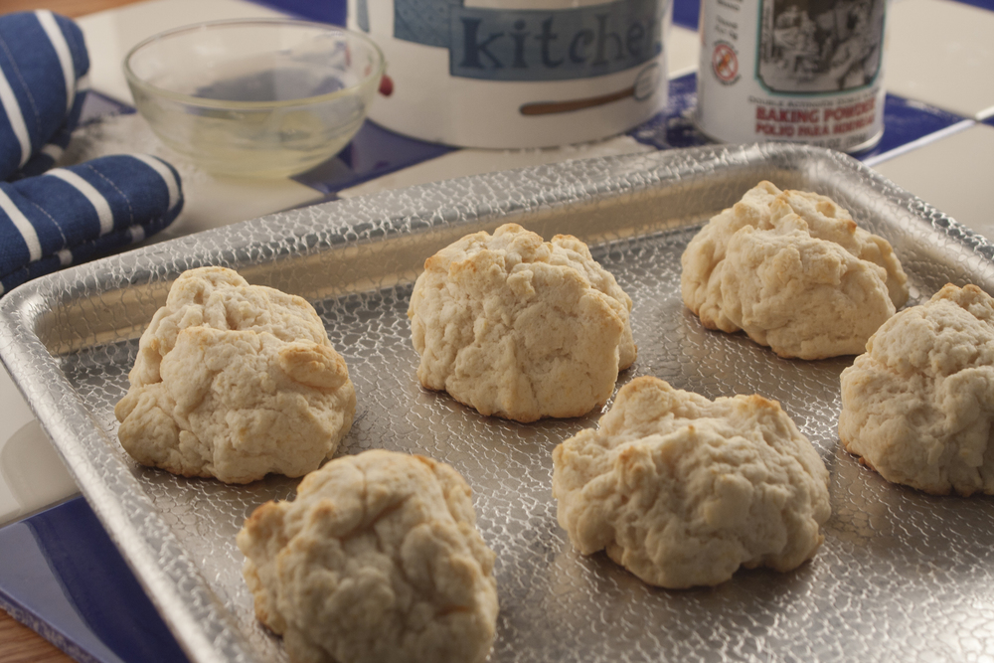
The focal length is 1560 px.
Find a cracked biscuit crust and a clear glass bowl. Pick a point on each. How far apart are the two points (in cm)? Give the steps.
Cracked biscuit crust: at (692, 486), depth: about 44.8 cm
Clear glass bowl: at (255, 92), depth: about 65.6 cm
Offset in the image plane: about 21.4 cm
Depth offset = 65.6 - 44.8 = 20.8 cm
Total distance = sqrt(offset in the image plane^2 + depth offset^2) = sqrt(21.4^2 + 20.8^2) = 29.8 cm
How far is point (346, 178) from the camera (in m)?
0.639
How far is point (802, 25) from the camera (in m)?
0.600
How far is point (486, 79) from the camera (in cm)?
62.5
